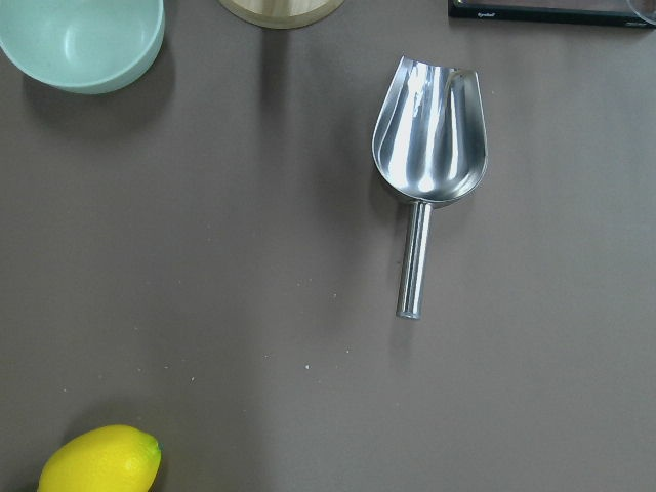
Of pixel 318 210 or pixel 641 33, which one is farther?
pixel 641 33

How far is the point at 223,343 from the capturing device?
16.07 inches

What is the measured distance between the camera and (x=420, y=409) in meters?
0.409

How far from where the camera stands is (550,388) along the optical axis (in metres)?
0.416

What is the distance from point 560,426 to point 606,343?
85 millimetres

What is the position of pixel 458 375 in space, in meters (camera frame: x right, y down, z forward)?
(0.113, 0.115, 0.414)

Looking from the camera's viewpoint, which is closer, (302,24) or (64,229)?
(64,229)

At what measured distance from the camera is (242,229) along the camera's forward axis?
0.420 metres

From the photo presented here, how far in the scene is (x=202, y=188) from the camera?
1.388 feet

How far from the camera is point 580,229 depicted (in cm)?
43.4

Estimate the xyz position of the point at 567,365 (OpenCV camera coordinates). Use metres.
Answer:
(0.211, 0.107, 0.419)

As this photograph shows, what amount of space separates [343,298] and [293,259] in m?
0.056

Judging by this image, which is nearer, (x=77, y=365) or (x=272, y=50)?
(x=77, y=365)

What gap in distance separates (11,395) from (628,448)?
53.1cm

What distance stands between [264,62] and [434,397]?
338mm

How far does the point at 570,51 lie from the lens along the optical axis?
1.491 ft

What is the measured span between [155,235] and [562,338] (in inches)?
14.63

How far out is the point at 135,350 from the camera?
404 mm

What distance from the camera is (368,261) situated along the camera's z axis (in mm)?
422

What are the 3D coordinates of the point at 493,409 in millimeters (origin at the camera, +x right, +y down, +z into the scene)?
(143, 143, 412)

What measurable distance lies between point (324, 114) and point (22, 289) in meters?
0.305
